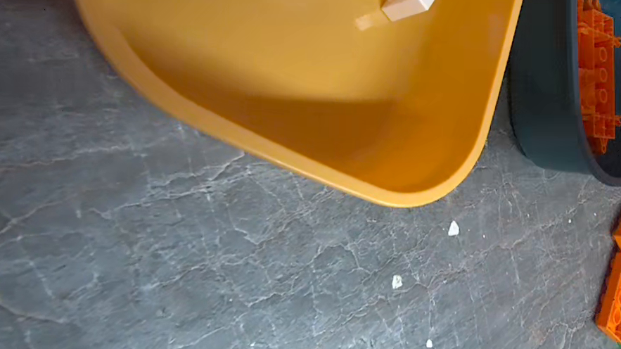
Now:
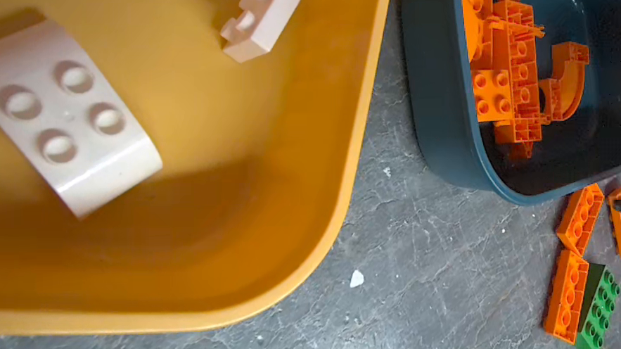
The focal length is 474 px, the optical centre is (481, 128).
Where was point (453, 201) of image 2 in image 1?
[533, 182]
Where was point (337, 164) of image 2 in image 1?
[478, 105]
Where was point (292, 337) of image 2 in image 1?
[402, 265]
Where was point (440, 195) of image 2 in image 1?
[523, 174]
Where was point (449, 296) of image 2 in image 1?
[521, 267]
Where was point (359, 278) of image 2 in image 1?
[455, 229]
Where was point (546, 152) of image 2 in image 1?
[611, 158]
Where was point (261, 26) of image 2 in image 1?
out of view
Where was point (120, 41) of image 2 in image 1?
out of view
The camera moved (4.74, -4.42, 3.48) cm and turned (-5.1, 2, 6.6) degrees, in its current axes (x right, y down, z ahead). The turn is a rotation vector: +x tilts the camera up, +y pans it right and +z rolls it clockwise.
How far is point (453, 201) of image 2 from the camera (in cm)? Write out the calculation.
Match in image 1: (533, 182)
Lens distortion: small
With the camera's turn undone = (533, 182) rotated by (5.1, -2, -6.6) degrees = (519, 134)
Disparity in y = 134 − 201 = -67 px
Pixels from centre = 134 − 128 = 6 px
Depth = (focal length × move down − pixels from centre × move ahead) ÷ disparity = (474 × (-4.42) − 6 × 3.48) ÷ (-67) = (-2095.08 − 20.88) ÷ (-67) = -2115.96 ÷ (-67) = 31.6 cm
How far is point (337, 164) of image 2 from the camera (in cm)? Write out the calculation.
Match in image 1: (478, 105)
Lens distortion: small
With the camera's turn undone = (478, 105) rotated by (5.1, -2, -6.6) degrees = (456, 64)
Disparity in x = 456 − 337 = 119 px
Pixels from centre = 456 − 481 = -25 px
Depth = (focal length × move right − pixels from centre × move ahead) ÷ disparity = (474 × 4.74 − (-25) × 3.48) ÷ 119 = (2246.76 − (-87)) ÷ 119 = 2333.76 ÷ 119 = 19.6 cm
